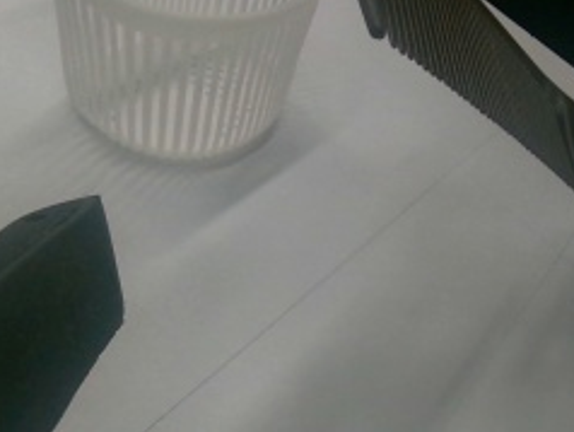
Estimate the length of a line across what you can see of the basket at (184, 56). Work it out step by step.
Physical size ≈ 11.1 cm
Opposite edges: (63, 67), (293, 67)
Apparent size = 293 - 63 = 230 px
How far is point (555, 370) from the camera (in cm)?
29.3
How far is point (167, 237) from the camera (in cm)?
25.5
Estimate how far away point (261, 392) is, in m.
0.23
